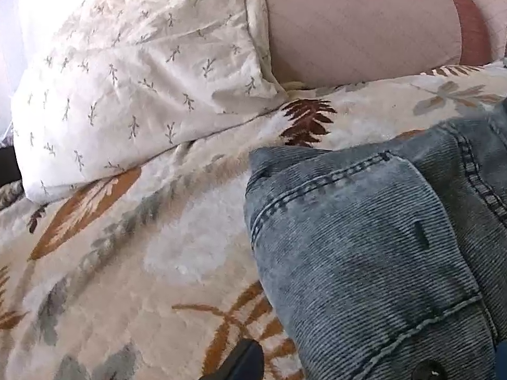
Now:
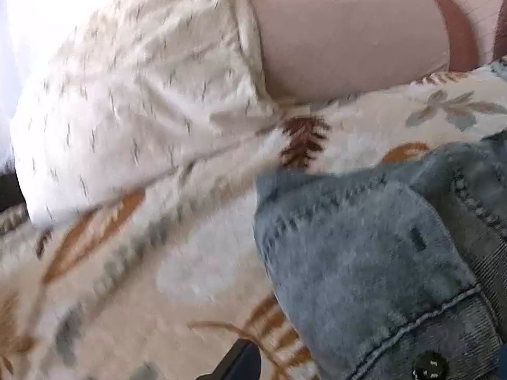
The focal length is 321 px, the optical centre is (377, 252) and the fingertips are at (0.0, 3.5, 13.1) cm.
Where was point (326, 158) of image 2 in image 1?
[330, 141]
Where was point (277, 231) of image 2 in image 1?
[266, 210]
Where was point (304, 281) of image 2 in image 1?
[291, 270]
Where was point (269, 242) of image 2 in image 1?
[257, 222]
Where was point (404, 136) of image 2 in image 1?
[410, 124]
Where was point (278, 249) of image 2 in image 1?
[265, 232]
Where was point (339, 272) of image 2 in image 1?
[331, 263]
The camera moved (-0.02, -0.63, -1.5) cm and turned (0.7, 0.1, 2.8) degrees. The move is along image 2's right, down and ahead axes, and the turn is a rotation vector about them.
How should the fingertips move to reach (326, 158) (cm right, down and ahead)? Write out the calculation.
Match in image 1: (330, 141)
Lens distortion: too large to triangulate
Depth by eye ≈ 30.4 cm
Right of the camera ≈ -5.0 cm
Down from the camera ≈ -9.3 cm
Offset = (right, down, depth) - fingertips = (-5.0, -9.3, 30.4) - (0.0, 3.5, 13.1) = (-5.0, -12.8, 17.3) cm
Is that point where the fingertips would close? no
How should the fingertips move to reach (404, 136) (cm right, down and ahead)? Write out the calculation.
Match in image 1: (410, 124)
Lens distortion: too large to triangulate
Depth by eye ≈ 33.7 cm
Right of the camera ≈ 2.9 cm
Down from the camera ≈ -12.8 cm
Offset = (right, down, depth) - fingertips = (2.9, -12.8, 33.7) - (0.0, 3.5, 13.1) = (2.9, -16.3, 20.6) cm
Is that point where the fingertips would close? no
